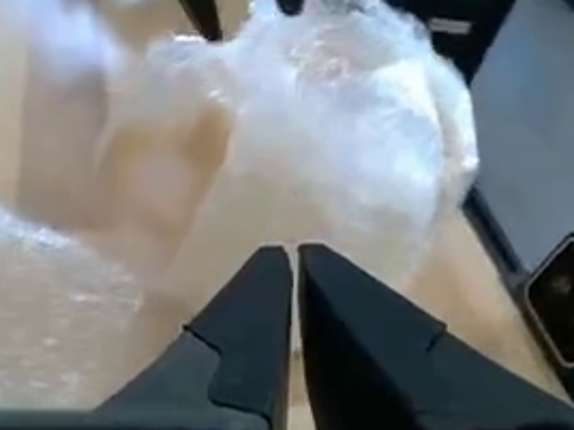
Camera distance of point (485,35)? (Unit: cm)
=> Depth: 71.6 cm.
What's the front-to-back distance from point (206,394) to point (568,65), relative to the camera? (Unit: cm)
=> Close to 214.1 cm.
How far are point (512,178) and point (206,394) from each other? (Unit: cm)
=> Around 169.6 cm, point to point.
From the camera's point of view, how much farther is point (512,178) than point (84,253)? (Unit: cm)
=> That's about 137.7 cm.
How far from the camera would you say point (236,388) is? (Unit: cm)
=> Somewhere near 6.4 cm.
What's the depth to point (140,321)? (Unit: cm)
=> Roughly 27.6 cm.
Say how far point (84,253) is from point (140,321). (Unit: cm)
=> It's about 4.2 cm.
